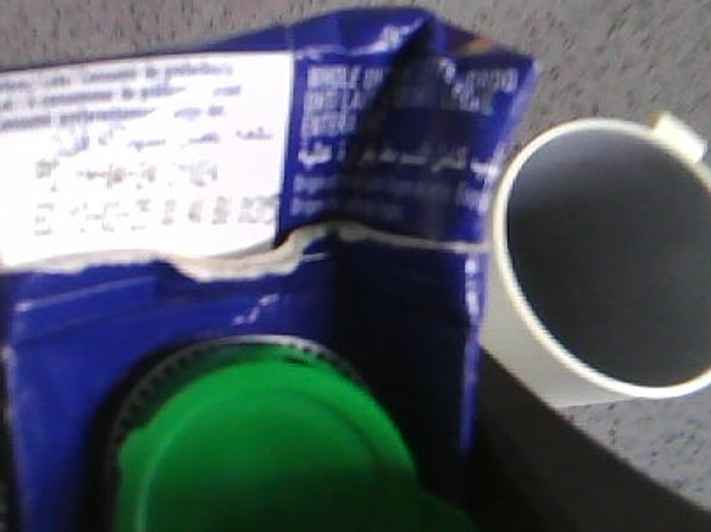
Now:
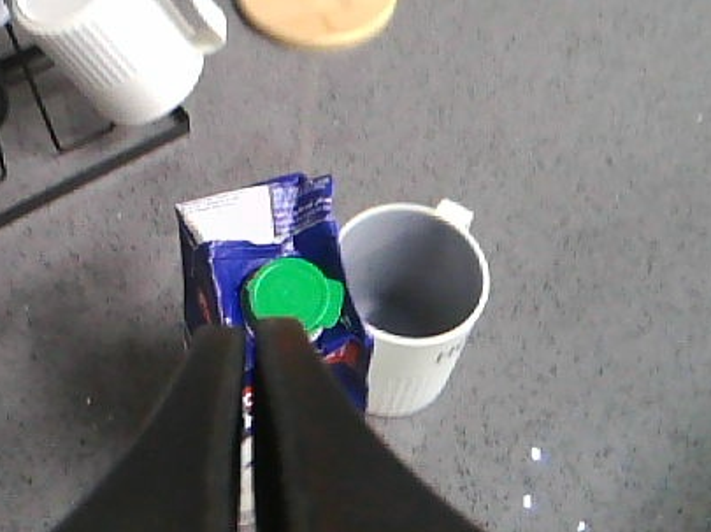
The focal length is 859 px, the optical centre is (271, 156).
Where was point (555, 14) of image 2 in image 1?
out of view
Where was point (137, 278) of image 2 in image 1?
hidden
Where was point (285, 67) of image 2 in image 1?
out of view
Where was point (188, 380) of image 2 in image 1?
on the gripper
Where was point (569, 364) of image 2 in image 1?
out of view
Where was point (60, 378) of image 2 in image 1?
out of view
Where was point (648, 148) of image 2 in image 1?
out of view
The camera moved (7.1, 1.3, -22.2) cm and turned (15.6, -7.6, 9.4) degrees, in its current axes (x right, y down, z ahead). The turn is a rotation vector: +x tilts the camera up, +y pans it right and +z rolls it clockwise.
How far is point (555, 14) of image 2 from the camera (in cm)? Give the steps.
Same point in image 1: out of view, so can't triangulate
Depth by eye ≈ 70.0 cm
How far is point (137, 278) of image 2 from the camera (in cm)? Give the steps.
Same point in image 1: hidden, so can't triangulate
Depth by eye ≈ 54.8 cm
